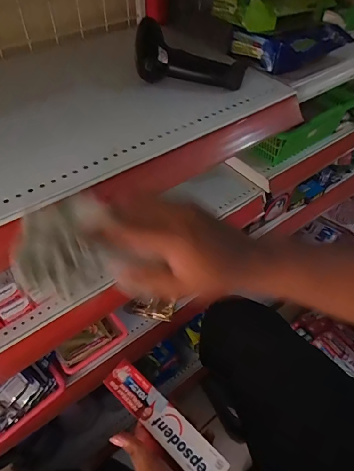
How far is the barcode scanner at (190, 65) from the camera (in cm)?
48.2
